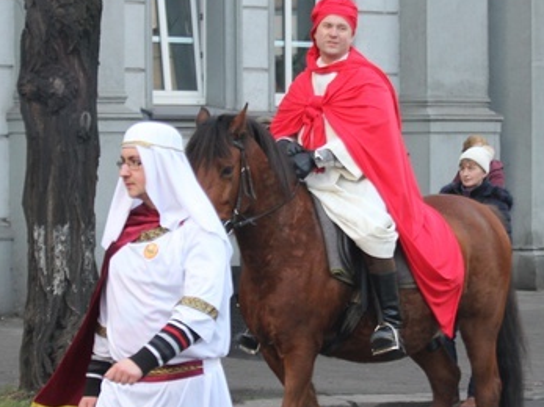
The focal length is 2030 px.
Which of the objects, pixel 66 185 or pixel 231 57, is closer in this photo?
pixel 66 185

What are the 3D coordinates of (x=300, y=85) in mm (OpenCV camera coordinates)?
(145, -606, 10396)

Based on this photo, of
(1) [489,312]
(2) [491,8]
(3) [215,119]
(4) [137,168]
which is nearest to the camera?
(4) [137,168]

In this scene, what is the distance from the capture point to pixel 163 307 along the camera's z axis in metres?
6.64

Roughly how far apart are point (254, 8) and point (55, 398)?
14038mm

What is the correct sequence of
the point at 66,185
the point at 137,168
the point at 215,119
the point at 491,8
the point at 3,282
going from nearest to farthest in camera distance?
the point at 137,168 < the point at 215,119 < the point at 66,185 < the point at 3,282 < the point at 491,8

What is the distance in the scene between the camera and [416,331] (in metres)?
10.2

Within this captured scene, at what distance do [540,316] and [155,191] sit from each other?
46.2 feet

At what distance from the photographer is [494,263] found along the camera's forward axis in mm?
10734

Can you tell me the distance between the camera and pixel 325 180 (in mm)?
9904

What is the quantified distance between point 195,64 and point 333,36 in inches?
430

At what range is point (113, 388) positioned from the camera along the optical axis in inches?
260

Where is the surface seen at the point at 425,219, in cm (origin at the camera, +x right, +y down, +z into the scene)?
(78, 8, 1027)

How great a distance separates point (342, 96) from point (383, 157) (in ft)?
1.24

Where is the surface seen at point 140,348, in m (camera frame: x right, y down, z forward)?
(-0.43, 0.47, 6.61)

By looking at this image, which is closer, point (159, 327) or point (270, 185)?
point (159, 327)

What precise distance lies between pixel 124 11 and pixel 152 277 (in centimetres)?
1338

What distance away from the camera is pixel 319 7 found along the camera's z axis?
10123 mm

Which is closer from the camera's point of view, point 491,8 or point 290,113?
point 290,113

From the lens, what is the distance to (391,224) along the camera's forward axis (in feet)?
32.6

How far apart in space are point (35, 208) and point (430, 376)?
387 centimetres

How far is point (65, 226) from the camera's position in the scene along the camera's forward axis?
13.6 m

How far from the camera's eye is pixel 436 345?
10.6 meters
